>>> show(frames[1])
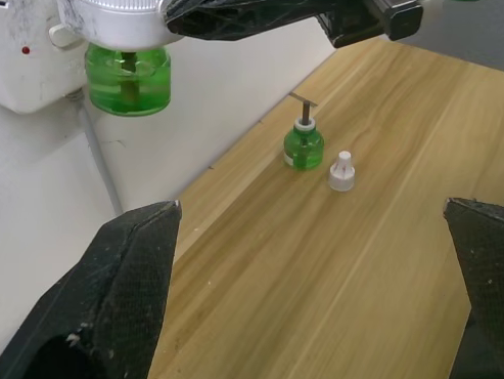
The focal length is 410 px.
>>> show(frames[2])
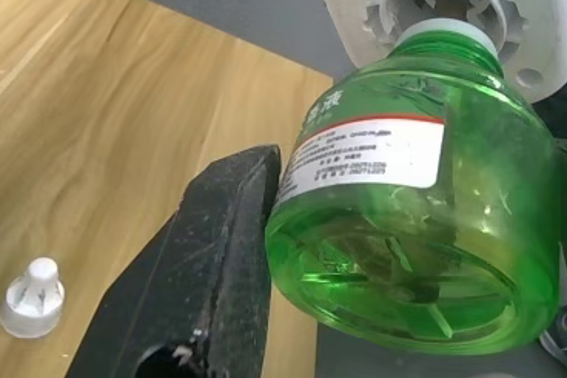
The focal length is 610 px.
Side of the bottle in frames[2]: right.
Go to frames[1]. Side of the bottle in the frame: left.
